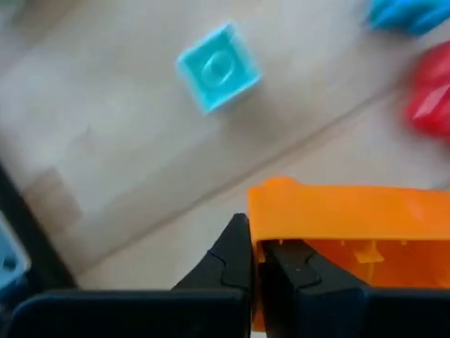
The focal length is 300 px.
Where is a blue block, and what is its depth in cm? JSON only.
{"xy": [219, 73], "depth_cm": 15.0}
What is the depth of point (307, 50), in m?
0.162
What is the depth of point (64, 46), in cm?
18.8
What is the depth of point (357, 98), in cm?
16.1
